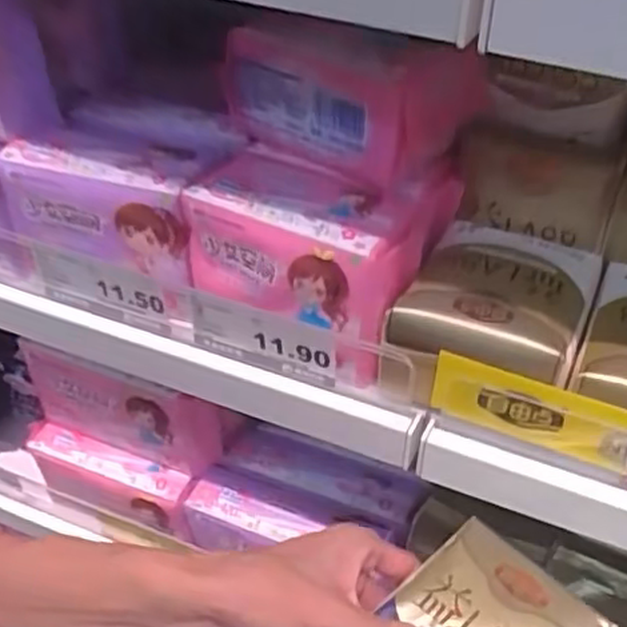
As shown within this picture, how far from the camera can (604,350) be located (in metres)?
0.36

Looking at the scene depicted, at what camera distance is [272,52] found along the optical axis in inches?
16.65

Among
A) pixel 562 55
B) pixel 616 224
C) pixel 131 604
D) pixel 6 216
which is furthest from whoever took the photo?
pixel 6 216

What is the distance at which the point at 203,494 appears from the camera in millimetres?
563

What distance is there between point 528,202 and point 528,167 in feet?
0.06

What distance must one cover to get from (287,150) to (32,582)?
0.27 m

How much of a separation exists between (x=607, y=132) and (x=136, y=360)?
0.29 m

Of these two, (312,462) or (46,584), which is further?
(312,462)

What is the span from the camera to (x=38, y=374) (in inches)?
23.07

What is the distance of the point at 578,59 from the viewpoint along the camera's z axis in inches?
10.02

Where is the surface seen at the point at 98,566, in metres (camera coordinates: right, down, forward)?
(-0.106, 0.125, 0.371)

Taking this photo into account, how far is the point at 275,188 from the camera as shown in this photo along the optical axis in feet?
1.36

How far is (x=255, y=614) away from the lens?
348 millimetres

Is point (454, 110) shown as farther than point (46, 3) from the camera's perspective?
No

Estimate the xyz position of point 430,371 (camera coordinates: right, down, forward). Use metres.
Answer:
(0.060, 0.030, 0.386)

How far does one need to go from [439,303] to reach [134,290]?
18.2 cm

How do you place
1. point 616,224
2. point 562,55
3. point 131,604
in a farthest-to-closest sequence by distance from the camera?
1. point 616,224
2. point 131,604
3. point 562,55

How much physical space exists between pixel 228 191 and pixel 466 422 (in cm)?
17.4

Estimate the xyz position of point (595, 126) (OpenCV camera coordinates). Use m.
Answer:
(0.152, -0.099, 0.415)

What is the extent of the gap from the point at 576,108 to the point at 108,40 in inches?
12.15

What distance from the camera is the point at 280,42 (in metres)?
0.42

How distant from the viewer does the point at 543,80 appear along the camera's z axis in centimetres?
41.4

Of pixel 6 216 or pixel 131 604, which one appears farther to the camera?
pixel 6 216
